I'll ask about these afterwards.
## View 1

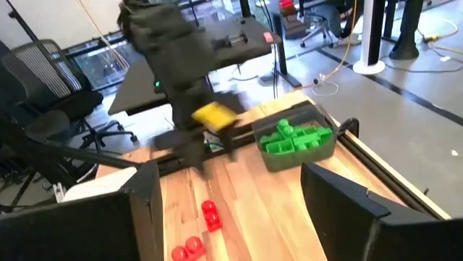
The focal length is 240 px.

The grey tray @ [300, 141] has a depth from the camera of 2 feet.
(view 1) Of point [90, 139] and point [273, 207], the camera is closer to point [273, 207].
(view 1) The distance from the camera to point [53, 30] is 8 feet.
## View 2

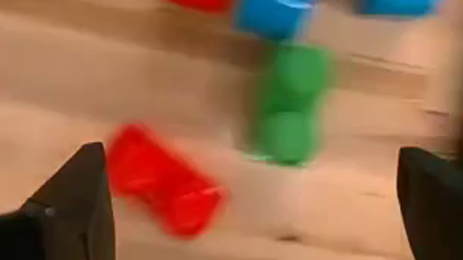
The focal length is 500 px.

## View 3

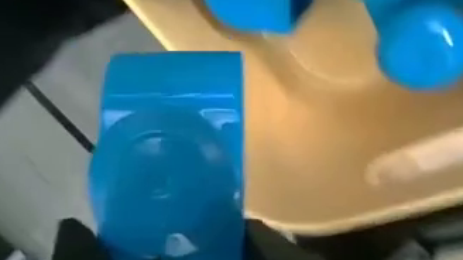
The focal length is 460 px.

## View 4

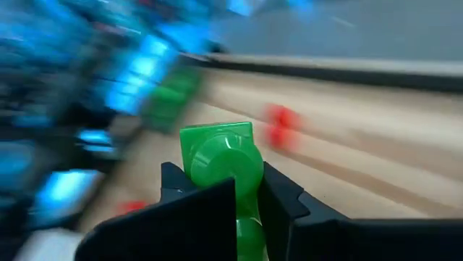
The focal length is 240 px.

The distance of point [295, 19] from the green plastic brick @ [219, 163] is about 7 feet.
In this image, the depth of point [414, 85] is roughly 1 foot.
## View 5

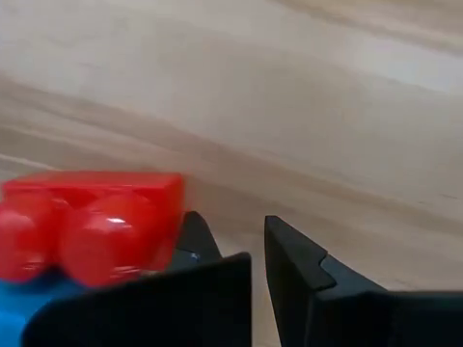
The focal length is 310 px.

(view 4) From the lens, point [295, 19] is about 6 feet away.
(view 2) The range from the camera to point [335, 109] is 1 foot.
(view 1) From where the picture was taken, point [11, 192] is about 7 feet away.
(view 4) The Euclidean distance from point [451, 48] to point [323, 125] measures 4 feet.
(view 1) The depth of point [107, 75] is 10 feet.
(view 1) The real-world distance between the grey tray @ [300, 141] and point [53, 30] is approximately 10 feet.
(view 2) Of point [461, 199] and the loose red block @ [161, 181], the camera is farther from the loose red block @ [161, 181].
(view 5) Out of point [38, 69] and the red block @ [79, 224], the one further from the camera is point [38, 69].
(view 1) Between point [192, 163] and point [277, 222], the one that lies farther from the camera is point [277, 222].
